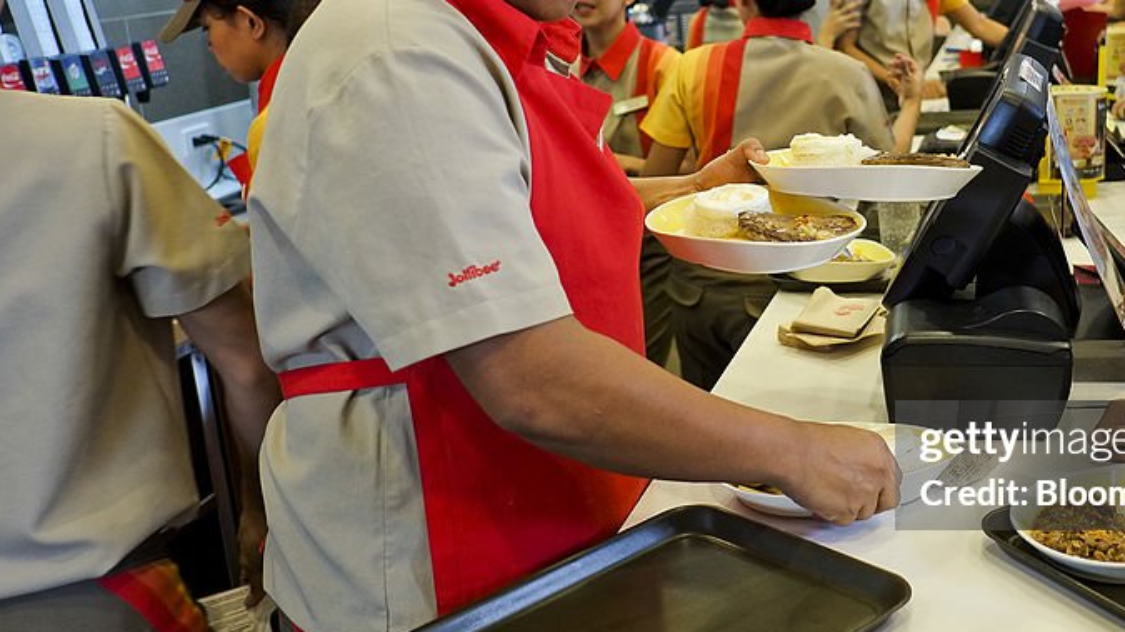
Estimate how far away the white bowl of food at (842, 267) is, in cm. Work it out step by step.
Edges: (791, 278), (895, 255)
Physical span ~ 21.7 cm
Apparent span = sqrt((895 - 791)**2 + (278 - 255)**2) = 107 px
Focal length ~ 1180 px
Depth = focal length * physical span / apparent span = 1180 * 21.7 / 107 = 239.3 cm
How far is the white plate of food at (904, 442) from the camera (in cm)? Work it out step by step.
Edges: (726, 487), (952, 457)
Physical span ~ 29.3 cm
Apparent span = sqrt((952 - 726)**2 + (487 - 457)**2) = 228 px
Depth = focal length * physical span / apparent span = 1180 * 29.3 / 228 = 151.6 cm
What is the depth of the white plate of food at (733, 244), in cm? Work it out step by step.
Edges: (646, 226), (863, 226)
Physical span ~ 31.9 cm
Apparent span = 863 - 646 = 217 px
Depth = focal length * physical span / apparent span = 1180 * 31.9 / 217 = 173.5 cm
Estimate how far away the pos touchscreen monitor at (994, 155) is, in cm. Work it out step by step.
Edges: (1026, 54), (891, 307)
Physical span ~ 39.6 cm
Apparent span = sqrt((1026 - 891)**2 + (307 - 54)**2) = 287 px
Depth = focal length * physical span / apparent span = 1180 * 39.6 / 287 = 162.8 cm
